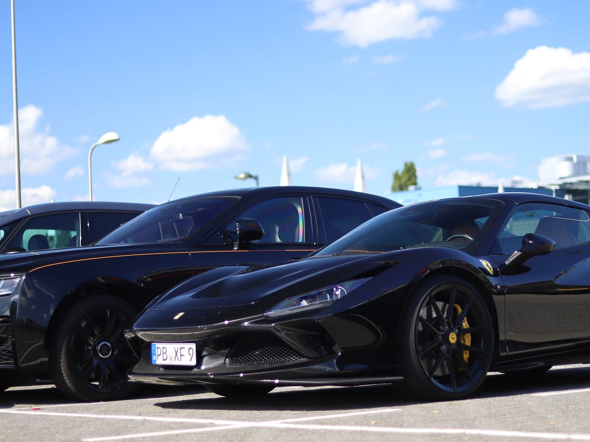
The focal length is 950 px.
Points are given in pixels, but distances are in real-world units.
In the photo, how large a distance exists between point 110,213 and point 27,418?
3448 millimetres

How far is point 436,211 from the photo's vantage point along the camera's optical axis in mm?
6617

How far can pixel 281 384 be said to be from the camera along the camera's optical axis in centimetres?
529

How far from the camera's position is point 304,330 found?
5.27 m

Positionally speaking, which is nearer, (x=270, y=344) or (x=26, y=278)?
(x=270, y=344)

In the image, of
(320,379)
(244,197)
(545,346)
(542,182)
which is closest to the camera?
(320,379)

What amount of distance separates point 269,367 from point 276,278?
617mm

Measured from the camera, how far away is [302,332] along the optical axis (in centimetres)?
527

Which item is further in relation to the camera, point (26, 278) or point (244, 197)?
point (244, 197)

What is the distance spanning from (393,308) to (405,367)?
0.34m

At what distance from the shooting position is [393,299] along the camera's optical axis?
5.44 meters

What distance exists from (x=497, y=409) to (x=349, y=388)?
197cm

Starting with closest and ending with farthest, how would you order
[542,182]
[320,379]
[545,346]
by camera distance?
[320,379] < [545,346] < [542,182]

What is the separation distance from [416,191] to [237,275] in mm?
68194

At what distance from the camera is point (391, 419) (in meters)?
4.72

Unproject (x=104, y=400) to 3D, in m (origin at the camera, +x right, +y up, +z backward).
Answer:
(-1.34, -1.27, -6.74)

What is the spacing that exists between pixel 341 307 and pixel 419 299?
1.65 feet

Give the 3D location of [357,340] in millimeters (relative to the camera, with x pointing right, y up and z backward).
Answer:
(349, -669, -5308)

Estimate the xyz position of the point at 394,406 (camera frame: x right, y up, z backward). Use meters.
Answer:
(0.56, -1.05, -5.33)

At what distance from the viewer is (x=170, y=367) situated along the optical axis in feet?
18.6

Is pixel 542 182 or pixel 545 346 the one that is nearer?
pixel 545 346

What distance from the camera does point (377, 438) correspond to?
4.10 m

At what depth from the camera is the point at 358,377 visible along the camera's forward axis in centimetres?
525
